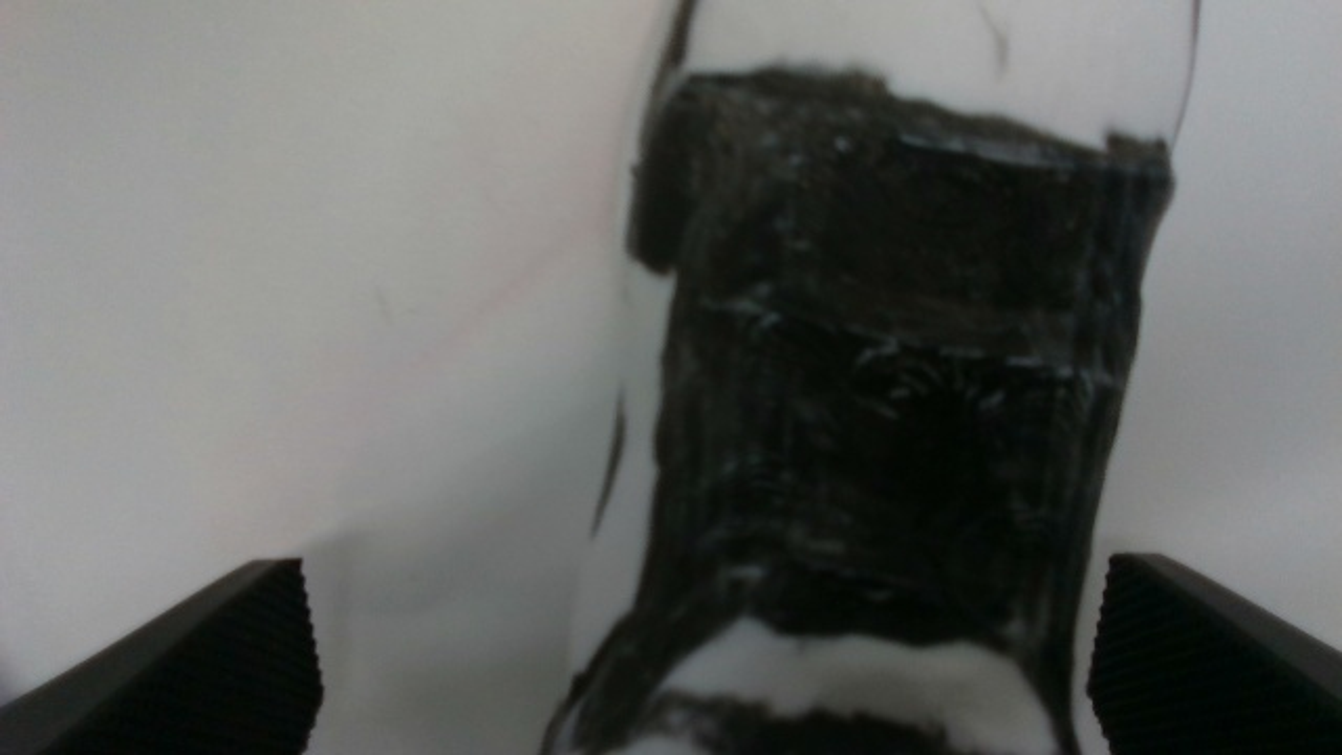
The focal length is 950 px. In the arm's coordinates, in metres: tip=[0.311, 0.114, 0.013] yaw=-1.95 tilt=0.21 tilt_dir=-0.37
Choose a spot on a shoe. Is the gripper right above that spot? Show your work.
Shoe: at (881, 399)
Going straight down, the gripper lands at: (715, 638)
Gap right in the image ≈ 0.015 m
Gap up in the image ≈ 0.034 m
Image right, in the arm's axes = (cos(yaw), sin(yaw)) = (cos(-1.95), sin(-1.95)) = (-0.370, -0.929)
Image up, in the arm's axes = (-sin(yaw), cos(yaw)) = (0.929, -0.370)
Move = gap right · image right + gap up · image up = 0.015 · (-0.370, -0.929) + 0.034 · (0.929, -0.370) = (0.026, -0.027) m
Target = tip + move = (0.311, 0.114) + (0.026, -0.027) = (0.337, 0.087) m
Length of the move = √(0.026² + (-0.027)²) = 0.037 m
Lined up (within 0.02 m)? 0.037 ≥ 0.02, so no
